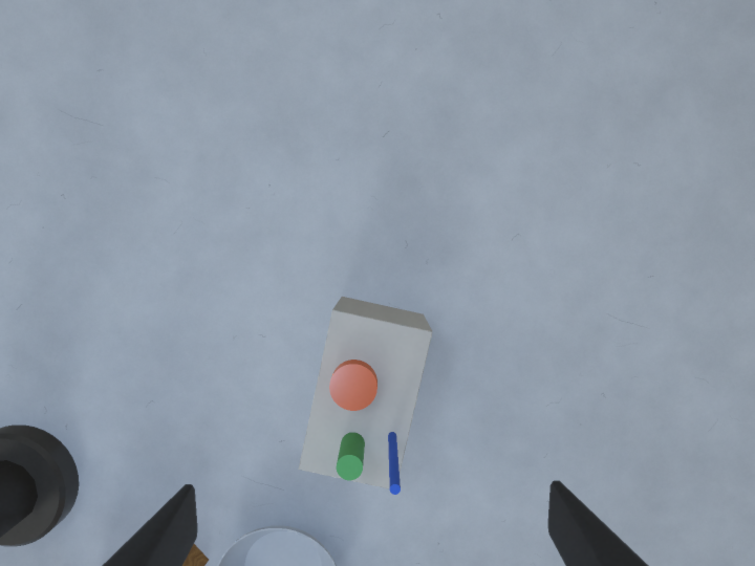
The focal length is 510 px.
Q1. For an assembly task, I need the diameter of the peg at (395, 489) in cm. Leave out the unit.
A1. 0.5

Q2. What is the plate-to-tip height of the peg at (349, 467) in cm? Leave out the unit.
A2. 3.4

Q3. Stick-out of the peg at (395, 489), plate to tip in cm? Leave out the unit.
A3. 6.9

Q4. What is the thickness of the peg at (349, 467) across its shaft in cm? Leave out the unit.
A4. 1.5

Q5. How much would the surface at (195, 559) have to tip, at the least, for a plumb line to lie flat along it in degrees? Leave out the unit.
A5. 24

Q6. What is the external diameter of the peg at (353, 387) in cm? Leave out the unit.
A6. 2.9

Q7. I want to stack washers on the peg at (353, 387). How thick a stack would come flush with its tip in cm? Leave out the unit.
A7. 1.1

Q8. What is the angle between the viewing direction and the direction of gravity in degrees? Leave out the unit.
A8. 5

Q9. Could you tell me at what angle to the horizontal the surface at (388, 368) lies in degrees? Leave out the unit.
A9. 0

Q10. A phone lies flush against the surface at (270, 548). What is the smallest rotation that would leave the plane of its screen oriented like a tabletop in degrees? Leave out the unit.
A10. 0

